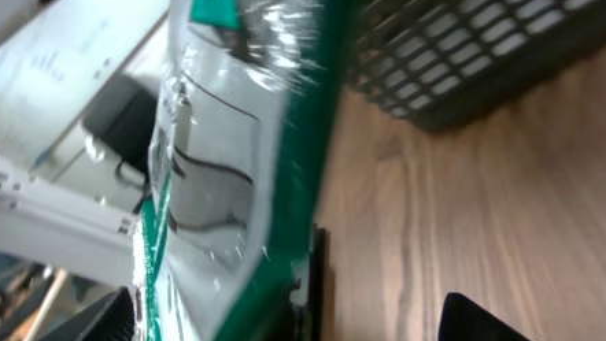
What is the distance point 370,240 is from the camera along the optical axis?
511 mm

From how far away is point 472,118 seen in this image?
1.666 feet

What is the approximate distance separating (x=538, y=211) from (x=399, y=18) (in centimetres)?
21.0

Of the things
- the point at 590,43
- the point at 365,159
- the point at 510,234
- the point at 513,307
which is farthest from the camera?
the point at 365,159

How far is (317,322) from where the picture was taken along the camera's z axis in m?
0.493

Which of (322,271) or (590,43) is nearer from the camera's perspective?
(590,43)

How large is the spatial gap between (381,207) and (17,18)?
41.0 centimetres

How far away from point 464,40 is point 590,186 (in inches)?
6.74

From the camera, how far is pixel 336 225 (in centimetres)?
57.4

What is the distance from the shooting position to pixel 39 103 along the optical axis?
227.3 cm

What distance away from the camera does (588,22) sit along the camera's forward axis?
41.5 cm

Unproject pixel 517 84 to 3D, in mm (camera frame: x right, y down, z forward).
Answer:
(225, -91, 469)

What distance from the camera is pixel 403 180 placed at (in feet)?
1.745

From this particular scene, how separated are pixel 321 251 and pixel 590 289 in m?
0.300

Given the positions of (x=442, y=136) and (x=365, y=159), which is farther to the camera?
(x=365, y=159)

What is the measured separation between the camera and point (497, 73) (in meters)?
0.459

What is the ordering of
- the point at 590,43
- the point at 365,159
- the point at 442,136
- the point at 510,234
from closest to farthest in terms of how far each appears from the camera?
1. the point at 510,234
2. the point at 590,43
3. the point at 442,136
4. the point at 365,159

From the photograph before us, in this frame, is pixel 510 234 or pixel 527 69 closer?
pixel 510 234

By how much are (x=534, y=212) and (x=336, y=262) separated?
0.226 m

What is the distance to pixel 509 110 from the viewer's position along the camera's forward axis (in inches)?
18.71

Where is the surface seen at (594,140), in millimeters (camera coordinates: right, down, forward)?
(248, -26, 384)

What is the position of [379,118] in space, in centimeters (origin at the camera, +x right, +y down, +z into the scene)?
(11.0, -7.6, 64.8)

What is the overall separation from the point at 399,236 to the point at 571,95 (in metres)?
0.216
